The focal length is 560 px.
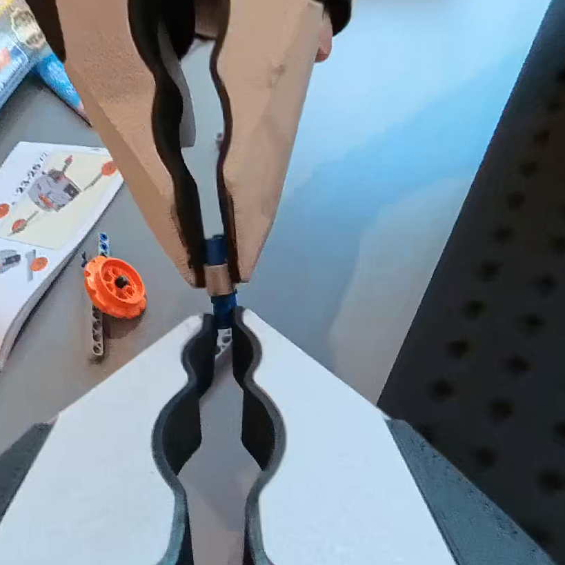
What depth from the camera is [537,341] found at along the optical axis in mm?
242

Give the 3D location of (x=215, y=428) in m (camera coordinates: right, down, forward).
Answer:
(-0.035, 0.076, 0.272)

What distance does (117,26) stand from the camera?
14.1 centimetres

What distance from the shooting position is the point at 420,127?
1.196 ft

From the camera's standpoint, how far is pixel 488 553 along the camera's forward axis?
71 mm

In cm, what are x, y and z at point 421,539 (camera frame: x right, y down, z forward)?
(1.8, 3.5, 7.2)

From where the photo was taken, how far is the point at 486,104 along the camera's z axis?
0.361 m

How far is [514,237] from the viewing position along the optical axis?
0.904ft

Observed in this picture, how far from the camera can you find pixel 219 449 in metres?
0.265

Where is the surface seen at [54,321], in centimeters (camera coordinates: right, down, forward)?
(-14.6, 2.8, 34.2)

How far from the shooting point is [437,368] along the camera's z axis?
0.804 ft

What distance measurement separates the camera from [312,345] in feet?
0.950
